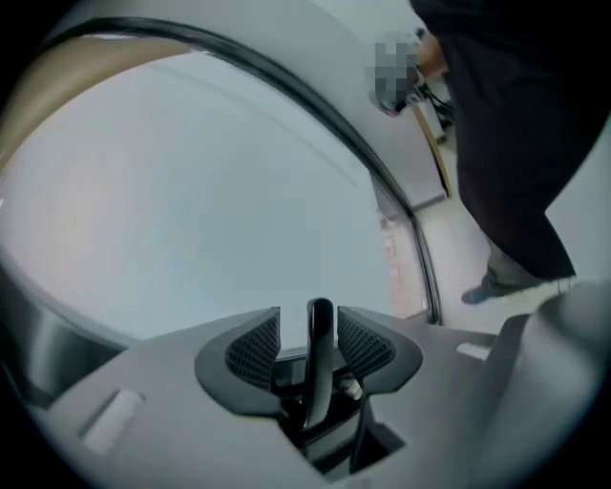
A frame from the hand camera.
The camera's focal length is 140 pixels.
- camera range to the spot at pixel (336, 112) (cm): 42
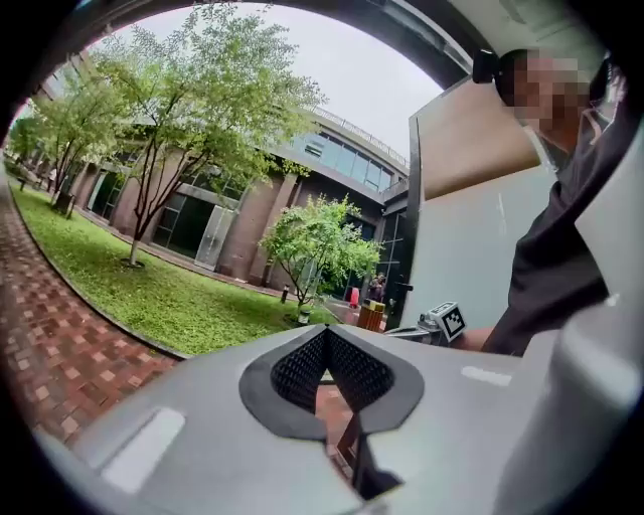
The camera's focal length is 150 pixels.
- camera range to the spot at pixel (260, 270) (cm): 587
